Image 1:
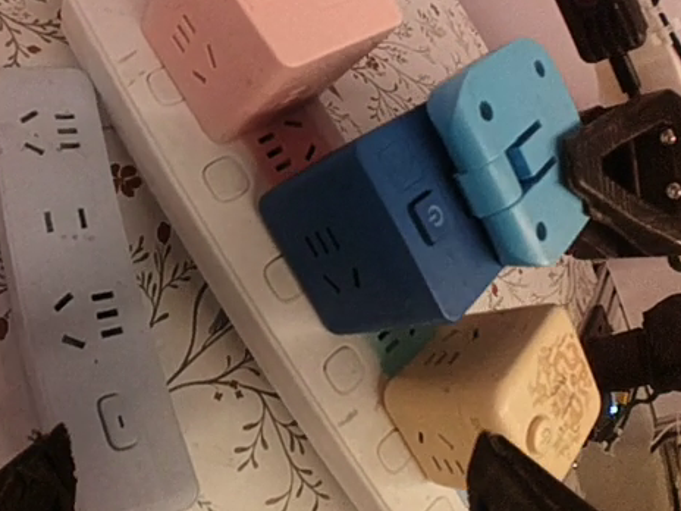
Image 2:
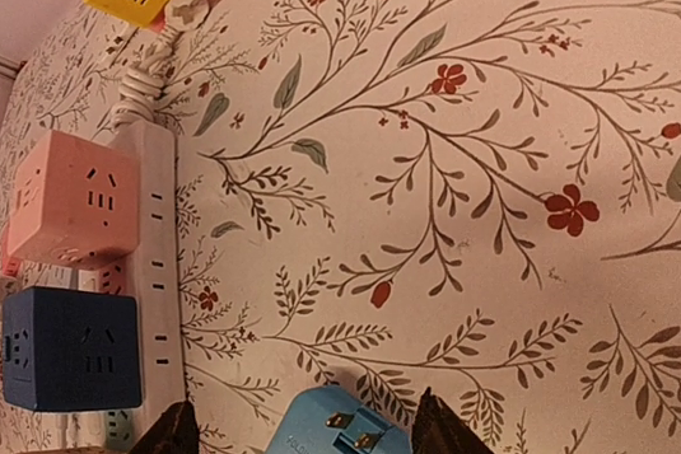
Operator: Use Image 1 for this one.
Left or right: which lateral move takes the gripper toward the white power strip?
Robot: left
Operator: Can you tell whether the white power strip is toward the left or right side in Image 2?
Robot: left
